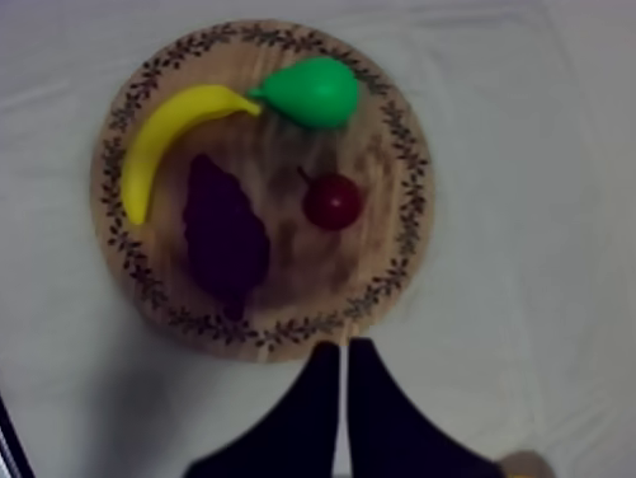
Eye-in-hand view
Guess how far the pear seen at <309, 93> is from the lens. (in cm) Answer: Approximately 38.6 centimeters.
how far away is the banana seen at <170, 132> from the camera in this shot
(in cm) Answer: About 38.6 centimeters from the camera.
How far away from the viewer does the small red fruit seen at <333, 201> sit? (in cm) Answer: I'd estimate 39.4 centimeters.
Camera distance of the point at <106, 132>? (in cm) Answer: The depth is 39.5 centimeters.
